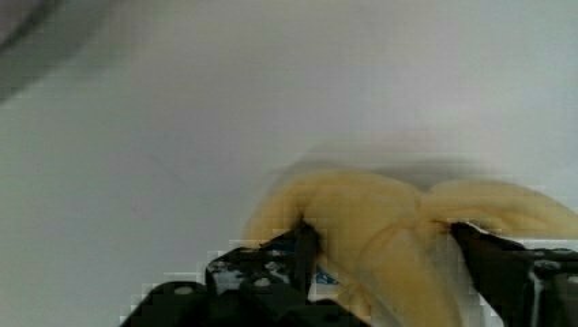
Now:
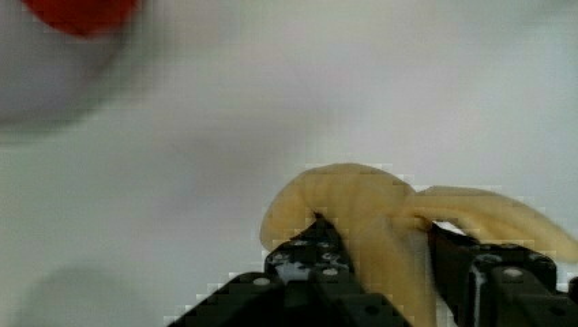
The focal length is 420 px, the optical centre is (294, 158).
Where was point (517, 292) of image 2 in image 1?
on the gripper
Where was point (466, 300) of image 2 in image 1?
on the gripper
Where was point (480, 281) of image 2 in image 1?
on the gripper
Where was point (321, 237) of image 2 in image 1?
on the gripper
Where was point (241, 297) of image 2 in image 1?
on the gripper
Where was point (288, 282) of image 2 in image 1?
on the gripper
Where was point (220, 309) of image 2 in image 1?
on the gripper
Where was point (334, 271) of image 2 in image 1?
on the gripper
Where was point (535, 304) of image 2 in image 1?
on the gripper
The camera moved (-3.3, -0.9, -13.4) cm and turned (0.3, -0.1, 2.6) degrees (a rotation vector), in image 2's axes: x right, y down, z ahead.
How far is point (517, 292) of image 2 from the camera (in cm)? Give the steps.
In image 1: it moves with the camera, so can't triangulate
Depth by eye ~ 10.3 cm
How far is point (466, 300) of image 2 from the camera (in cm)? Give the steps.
In image 1: it moves with the camera, so can't triangulate
Depth by eye ~ 12.8 cm
